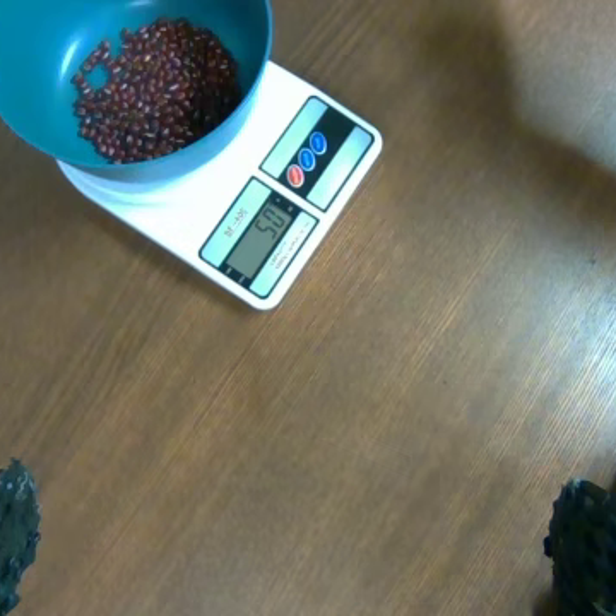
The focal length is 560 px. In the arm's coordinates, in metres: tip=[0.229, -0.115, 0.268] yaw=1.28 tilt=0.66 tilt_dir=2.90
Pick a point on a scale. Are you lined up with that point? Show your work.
Scale: at (243, 216)
Where the gripper would land if it went straight down: (317, 445)
Gap right in the image ≈ -0.049 m
Gap up in the image ≈ 0.151 m
Image right, in the arm's axes = (cos(yaw), sin(yaw)) = (cos(1.28), sin(1.28)) = (0.287, 0.958)
Image up, in the arm's axes = (-sin(yaw), cos(yaw)) = (-0.958, 0.287)
Move = gap right × image right + gap up × image up = -0.049 × (0.287, 0.958) + 0.151 × (-0.958, 0.287) = (-0.159, -0.004) m
New position = tip + move = (0.229, -0.115) + (-0.159, -0.004) = (0.070, -0.119) m
Distance to move = √((-0.159)² + (-0.004)²) = 0.159 m
Lined up (within 0.02 m)? 0.159 ≥ 0.02, so no
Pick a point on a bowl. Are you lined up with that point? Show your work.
Bowl: at (38, 35)
Where the gripper would land if it went straight down: (317, 445)
Gap right in the image ≈ -0.176 m
Gap up in the image ≈ 0.253 m
Image right, in the arm's axes = (cos(yaw), sin(yaw)) = (cos(1.28), sin(1.28)) = (0.287, 0.958)
Image up, in the arm's axes = (-sin(yaw), cos(yaw)) = (-0.958, 0.287)
Move = gap right × image right + gap up × image up = -0.176 × (0.287, 0.958) + 0.253 × (-0.958, 0.287) = (-0.293, -0.096) m
New position = tip + move = (0.229, -0.115) + (-0.293, -0.096) = (-0.064, -0.211) m
Distance to move = √((-0.293)² + (-0.096)²) = 0.308 m
Lined up (within 0.02 m)? 0.308 ≥ 0.02, so no
